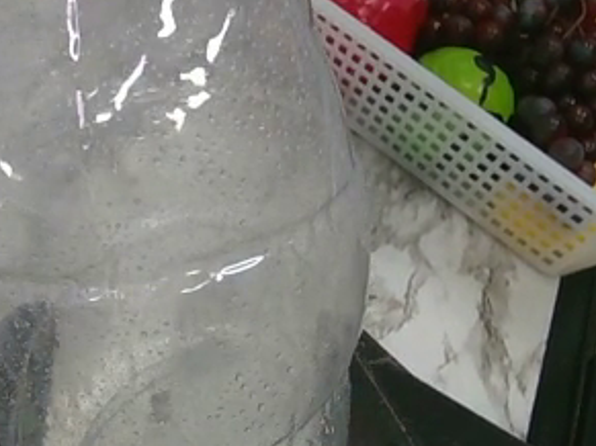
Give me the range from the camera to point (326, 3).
About 49.3 cm.

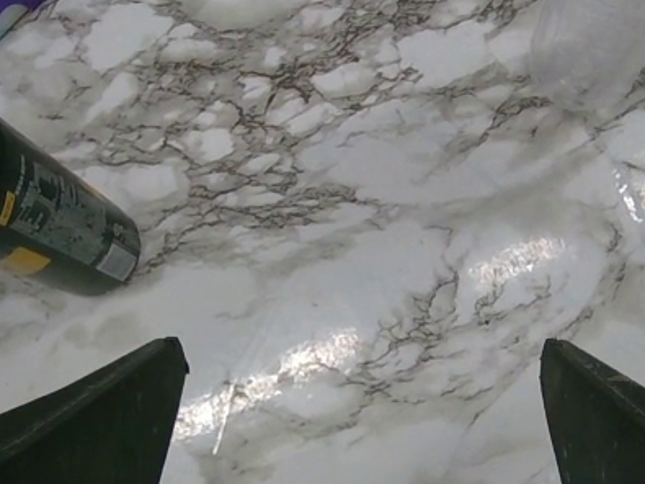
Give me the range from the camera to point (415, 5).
About 42.2 cm.

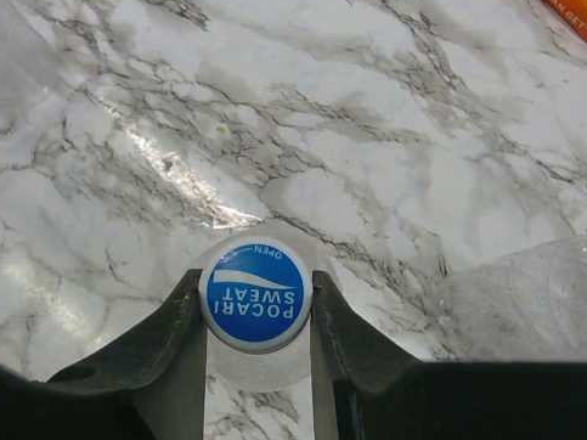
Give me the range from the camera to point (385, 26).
About 38.9 cm.

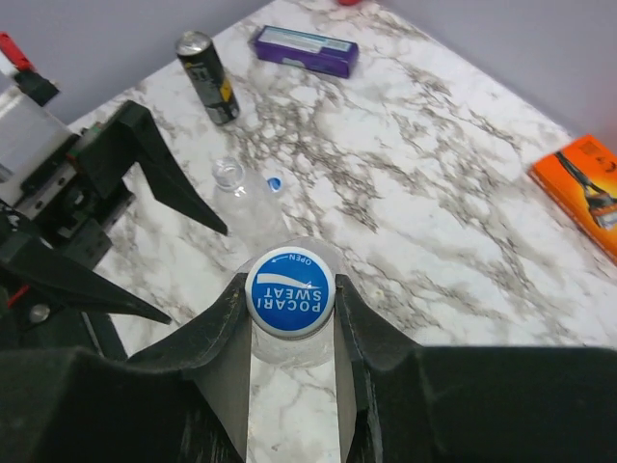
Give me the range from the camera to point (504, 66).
About 59.7 cm.

